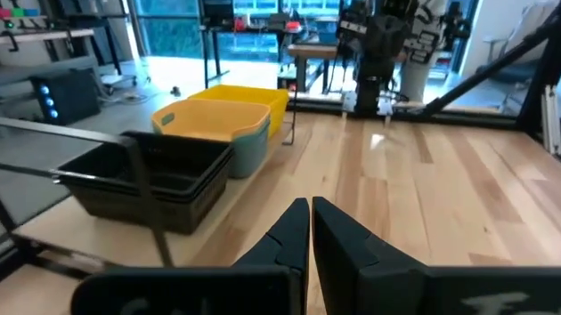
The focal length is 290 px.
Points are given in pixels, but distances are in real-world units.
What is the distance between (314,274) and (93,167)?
0.910 feet

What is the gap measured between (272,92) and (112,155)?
0.970 ft

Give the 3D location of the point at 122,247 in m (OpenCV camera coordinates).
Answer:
(-0.155, 0.089, 0.281)

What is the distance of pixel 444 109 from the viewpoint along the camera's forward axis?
75.9 centimetres

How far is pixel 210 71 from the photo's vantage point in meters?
4.677

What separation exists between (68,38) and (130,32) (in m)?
1.767

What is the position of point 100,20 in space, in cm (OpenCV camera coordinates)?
(-256.1, -194.1, 408.7)

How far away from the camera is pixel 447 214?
15.88 inches

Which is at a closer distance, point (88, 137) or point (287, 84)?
point (88, 137)

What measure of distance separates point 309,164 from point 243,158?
18.8 cm

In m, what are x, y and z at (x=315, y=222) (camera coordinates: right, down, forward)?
(0.011, 0.021, 0.090)

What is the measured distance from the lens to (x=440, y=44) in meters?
0.521

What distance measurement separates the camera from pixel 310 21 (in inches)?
149.62

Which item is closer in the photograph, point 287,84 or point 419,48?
point 419,48

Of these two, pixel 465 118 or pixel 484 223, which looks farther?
pixel 465 118

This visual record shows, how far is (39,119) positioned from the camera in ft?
10.029

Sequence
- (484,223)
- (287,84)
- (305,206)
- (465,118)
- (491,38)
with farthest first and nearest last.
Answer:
(491,38)
(287,84)
(465,118)
(484,223)
(305,206)

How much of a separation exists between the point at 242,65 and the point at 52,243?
4.490 metres

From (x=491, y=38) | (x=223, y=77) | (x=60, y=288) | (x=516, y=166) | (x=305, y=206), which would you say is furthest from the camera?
(x=223, y=77)

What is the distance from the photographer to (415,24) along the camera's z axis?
1.753ft

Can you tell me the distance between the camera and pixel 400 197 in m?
0.443

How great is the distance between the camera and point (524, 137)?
2.124 ft

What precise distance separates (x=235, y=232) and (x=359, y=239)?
32.3 centimetres
